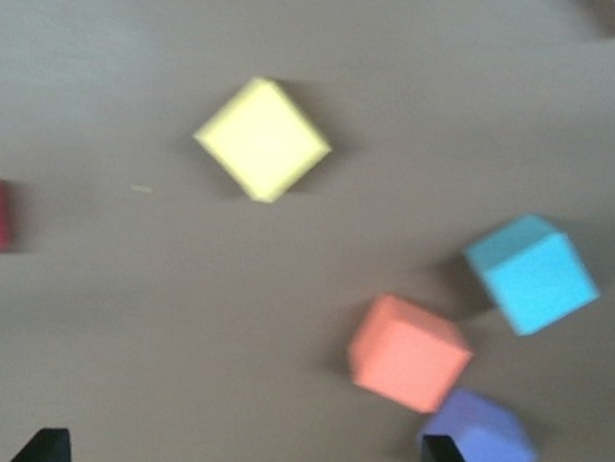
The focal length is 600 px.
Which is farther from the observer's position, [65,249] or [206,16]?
[65,249]

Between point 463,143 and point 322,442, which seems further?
point 322,442

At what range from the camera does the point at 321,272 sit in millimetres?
499

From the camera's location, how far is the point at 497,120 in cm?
46.7

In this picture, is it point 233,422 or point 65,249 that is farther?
point 233,422

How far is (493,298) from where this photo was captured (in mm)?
504

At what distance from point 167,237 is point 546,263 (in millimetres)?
295

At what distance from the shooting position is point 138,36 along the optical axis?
0.452 metres

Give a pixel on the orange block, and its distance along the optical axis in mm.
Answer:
(407, 352), 452 mm

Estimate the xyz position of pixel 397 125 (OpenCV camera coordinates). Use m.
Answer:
(0.070, -0.082, 0.468)

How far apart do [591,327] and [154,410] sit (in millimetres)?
388

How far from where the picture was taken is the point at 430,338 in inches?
17.73

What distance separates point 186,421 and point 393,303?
0.219m

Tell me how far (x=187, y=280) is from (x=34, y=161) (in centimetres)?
15.8

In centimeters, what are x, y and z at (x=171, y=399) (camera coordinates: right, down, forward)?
(-12.3, 15.2, 52.9)

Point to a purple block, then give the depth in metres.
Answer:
(480, 441), 0.472 metres

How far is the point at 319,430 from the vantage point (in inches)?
21.09

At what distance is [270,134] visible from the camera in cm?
41.0

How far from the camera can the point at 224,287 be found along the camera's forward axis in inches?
19.79
